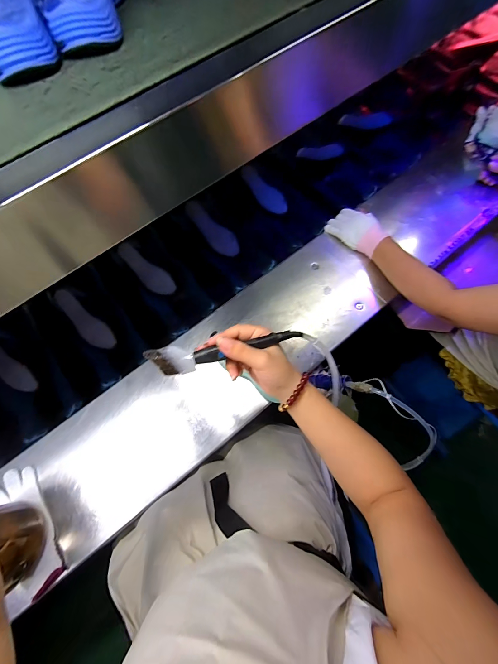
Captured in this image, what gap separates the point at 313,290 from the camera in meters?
0.651

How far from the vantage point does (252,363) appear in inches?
12.24

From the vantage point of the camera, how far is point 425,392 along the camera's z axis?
1.007 meters

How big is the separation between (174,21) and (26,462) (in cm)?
73.1

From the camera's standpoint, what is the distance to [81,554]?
0.492 m

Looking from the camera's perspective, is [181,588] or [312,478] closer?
[181,588]

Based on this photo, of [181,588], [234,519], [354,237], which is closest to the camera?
[181,588]

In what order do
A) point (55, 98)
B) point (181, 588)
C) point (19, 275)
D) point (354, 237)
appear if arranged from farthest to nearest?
1. point (354, 237)
2. point (19, 275)
3. point (55, 98)
4. point (181, 588)

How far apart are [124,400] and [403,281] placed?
0.626 metres

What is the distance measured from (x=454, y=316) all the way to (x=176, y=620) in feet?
1.877

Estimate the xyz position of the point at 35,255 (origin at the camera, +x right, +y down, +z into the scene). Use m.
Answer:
(-0.430, -0.154, 0.567)

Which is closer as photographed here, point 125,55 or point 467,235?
point 125,55

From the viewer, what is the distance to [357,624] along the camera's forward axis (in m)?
0.195

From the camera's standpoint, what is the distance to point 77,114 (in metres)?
0.278

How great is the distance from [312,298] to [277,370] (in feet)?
1.199

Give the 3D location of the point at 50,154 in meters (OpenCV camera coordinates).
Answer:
(-0.182, -0.163, 0.259)

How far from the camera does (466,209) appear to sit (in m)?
0.736

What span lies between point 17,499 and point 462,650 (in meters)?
0.650

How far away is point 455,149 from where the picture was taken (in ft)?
2.559

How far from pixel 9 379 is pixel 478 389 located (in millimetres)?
1062

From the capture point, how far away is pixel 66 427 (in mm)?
562

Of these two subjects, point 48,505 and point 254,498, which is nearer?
point 254,498

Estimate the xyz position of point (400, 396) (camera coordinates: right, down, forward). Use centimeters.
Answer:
(57.8, 24.4, 107.2)
